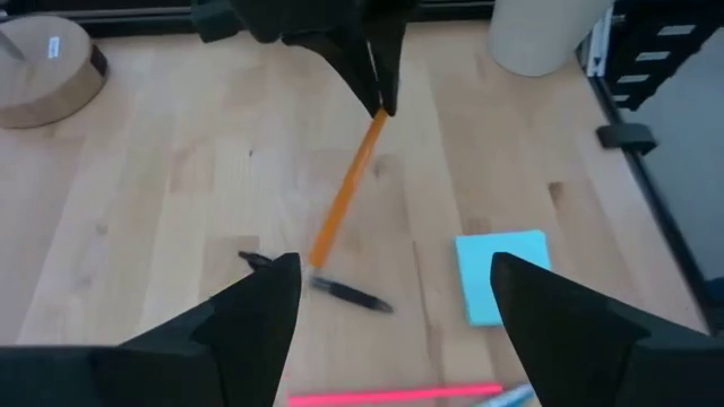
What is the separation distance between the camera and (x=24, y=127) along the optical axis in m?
0.38

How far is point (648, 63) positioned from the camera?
0.55 metres

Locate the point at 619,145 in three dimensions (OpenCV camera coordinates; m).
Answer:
(0.265, -0.064, 0.378)

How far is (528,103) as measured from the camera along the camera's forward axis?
40.8cm

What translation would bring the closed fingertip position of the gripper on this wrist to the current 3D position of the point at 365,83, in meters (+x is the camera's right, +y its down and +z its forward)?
(-0.009, -0.097, 0.120)

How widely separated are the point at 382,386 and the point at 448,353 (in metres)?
0.06

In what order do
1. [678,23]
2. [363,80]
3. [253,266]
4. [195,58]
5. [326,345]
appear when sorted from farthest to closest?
[678,23]
[195,58]
[253,266]
[326,345]
[363,80]

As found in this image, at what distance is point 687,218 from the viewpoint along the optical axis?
39.3 centimetres

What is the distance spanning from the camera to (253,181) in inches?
14.14

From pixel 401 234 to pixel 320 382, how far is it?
5.49 inches

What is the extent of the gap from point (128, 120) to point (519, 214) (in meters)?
0.42

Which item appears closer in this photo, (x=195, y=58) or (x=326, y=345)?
(x=326, y=345)

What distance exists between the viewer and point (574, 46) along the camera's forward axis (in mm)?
399

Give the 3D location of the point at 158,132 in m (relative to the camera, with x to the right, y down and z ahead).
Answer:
(-0.218, -0.079, 0.385)

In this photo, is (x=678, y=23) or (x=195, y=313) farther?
(x=678, y=23)

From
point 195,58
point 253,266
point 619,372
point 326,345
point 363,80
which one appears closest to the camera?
point 619,372

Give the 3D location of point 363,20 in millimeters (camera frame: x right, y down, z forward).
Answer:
(-1, -96, 187)

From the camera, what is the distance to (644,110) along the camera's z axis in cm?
59.6

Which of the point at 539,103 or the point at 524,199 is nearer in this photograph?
the point at 524,199

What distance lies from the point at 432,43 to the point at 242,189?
289 millimetres

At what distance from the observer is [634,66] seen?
549 mm

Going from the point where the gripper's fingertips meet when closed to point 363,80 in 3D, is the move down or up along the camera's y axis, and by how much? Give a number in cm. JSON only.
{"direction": "up", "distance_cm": 9.8}

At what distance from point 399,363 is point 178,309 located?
18.7cm

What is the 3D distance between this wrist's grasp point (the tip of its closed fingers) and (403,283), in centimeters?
21.1

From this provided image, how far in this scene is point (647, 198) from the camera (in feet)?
1.16

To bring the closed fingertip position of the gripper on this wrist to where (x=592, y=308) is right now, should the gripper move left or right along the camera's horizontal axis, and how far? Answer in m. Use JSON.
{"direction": "right", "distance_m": 0.034}

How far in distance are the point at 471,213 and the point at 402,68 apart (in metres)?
0.20
